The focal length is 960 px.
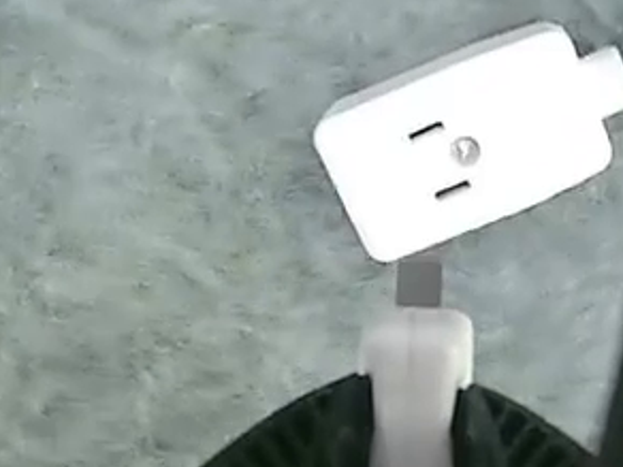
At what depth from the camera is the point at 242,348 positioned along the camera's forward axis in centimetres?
22.4

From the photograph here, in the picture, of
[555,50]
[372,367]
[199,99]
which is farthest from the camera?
[199,99]

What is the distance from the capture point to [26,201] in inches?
8.32

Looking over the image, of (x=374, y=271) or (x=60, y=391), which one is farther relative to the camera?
(x=60, y=391)

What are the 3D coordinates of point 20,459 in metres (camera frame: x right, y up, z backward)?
(-0.069, -0.054, -0.246)

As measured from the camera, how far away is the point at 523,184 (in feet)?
0.572

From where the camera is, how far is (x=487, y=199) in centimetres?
17.6

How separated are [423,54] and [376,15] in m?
0.012

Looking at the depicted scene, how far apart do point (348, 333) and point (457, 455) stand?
0.096 m

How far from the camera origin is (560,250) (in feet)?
0.665

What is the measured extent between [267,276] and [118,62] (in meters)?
0.054

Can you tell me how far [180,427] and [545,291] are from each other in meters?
0.093

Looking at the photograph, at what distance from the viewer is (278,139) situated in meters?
0.198

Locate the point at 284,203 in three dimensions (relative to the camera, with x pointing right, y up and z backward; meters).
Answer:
(-0.005, 0.006, -0.205)

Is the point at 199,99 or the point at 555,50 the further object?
the point at 199,99

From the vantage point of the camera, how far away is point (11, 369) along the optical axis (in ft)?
0.764

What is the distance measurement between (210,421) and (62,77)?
0.087 m

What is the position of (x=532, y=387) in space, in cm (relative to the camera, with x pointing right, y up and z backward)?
(5.1, -3.6, -22.0)

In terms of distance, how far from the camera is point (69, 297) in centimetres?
22.2

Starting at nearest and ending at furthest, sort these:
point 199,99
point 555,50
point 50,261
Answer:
point 555,50 < point 199,99 < point 50,261

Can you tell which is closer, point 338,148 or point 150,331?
point 338,148

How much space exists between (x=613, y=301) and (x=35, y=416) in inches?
5.39

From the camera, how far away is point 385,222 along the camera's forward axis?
0.181 m
